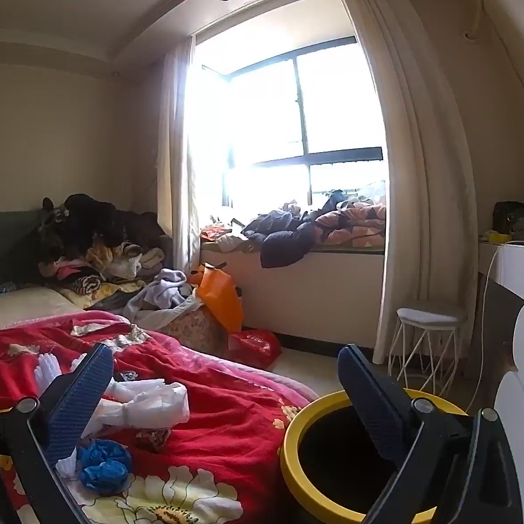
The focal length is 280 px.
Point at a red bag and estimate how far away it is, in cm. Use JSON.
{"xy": [256, 349], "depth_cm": 157.1}
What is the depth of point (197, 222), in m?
2.139
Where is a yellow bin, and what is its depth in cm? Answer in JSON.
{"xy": [329, 416], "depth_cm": 34.3}
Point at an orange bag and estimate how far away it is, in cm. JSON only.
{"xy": [217, 292], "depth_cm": 170.0}
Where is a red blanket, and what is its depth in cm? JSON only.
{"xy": [211, 482], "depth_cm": 22.7}
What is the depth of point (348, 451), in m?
0.342
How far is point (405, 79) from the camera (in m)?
0.962
